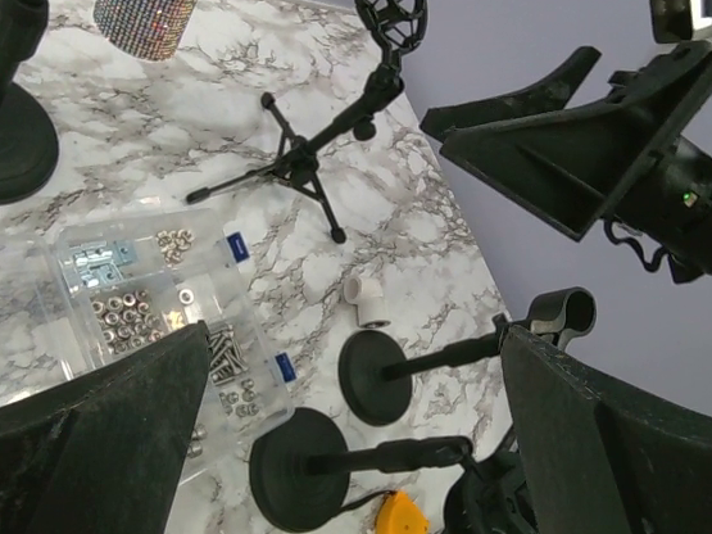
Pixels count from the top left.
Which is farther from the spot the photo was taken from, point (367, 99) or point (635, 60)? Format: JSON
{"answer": "point (635, 60)"}
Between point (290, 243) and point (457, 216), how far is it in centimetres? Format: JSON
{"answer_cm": 39.2}
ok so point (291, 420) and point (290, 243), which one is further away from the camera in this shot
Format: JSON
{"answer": "point (290, 243)"}
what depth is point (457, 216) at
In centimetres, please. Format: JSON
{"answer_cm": 86.0}
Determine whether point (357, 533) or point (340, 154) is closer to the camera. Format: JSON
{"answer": "point (357, 533)"}
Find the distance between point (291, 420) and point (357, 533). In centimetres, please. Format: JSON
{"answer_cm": 13.7}
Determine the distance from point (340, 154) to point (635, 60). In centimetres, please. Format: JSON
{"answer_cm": 44.7}
